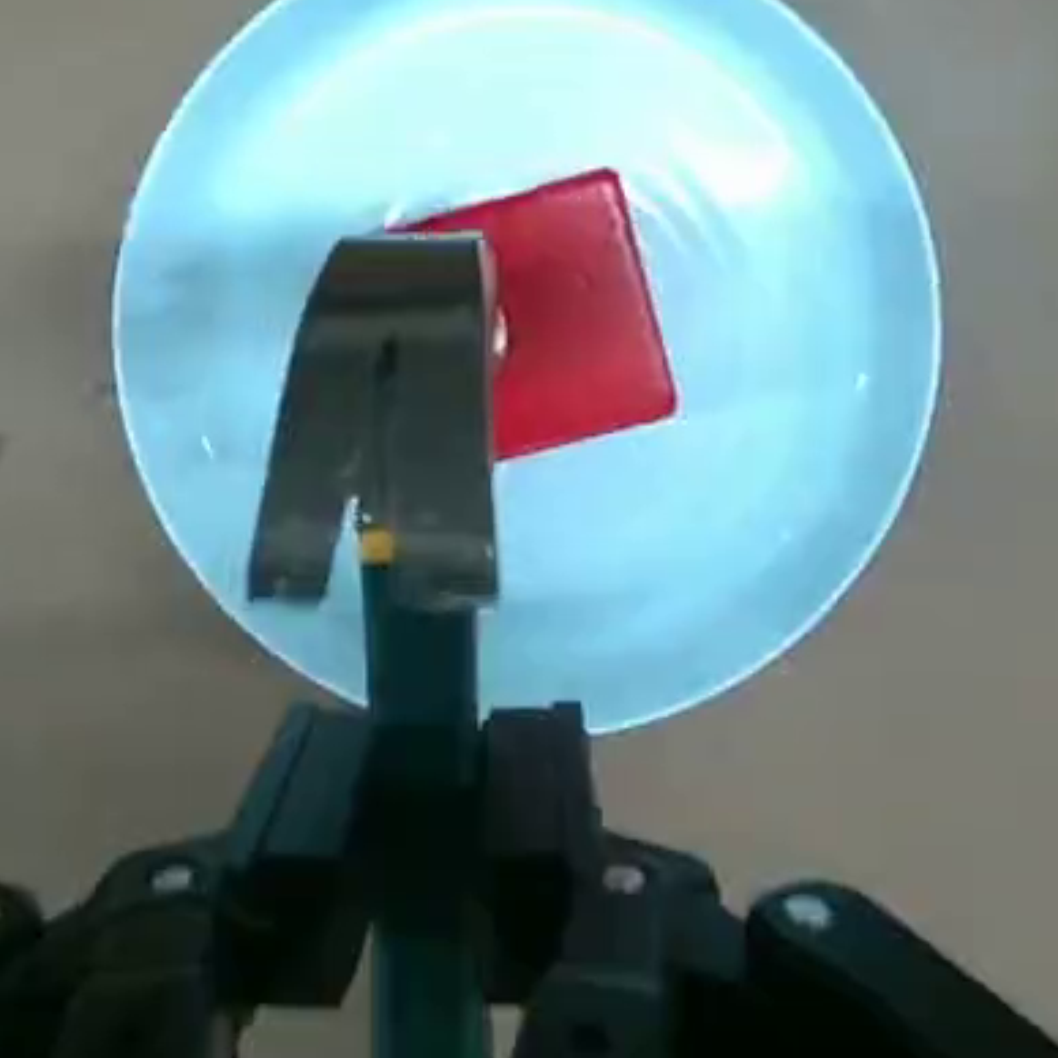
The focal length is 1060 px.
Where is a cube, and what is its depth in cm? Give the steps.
Position in the image: (557, 317)
Opposite edges: (504, 197), (574, 444)
Size in pixels = sqrt((574 - 504)^2 + (444 - 197)^2) = 257 px
Actual size: about 4.9 cm
Distance from the camera = focal length * actual size / size in pixels = 1060 * 4.9 / 257 = 20.2 cm
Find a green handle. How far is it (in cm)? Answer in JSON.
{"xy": [424, 661], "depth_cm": 12.4}
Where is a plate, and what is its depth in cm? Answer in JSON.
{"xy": [797, 467], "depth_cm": 25.5}
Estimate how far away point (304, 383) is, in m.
0.120
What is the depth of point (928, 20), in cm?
24.1
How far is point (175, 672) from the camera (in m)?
0.274
